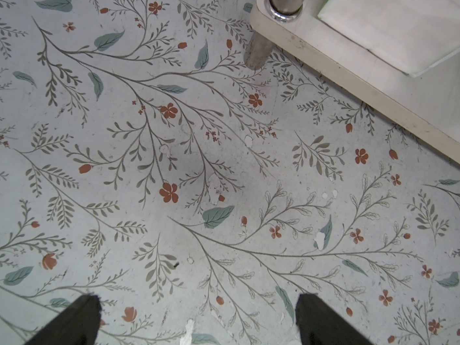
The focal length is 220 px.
The gripper tips — how far from the floral table cover located at (x=143, y=157)? -> 14.6 centimeters
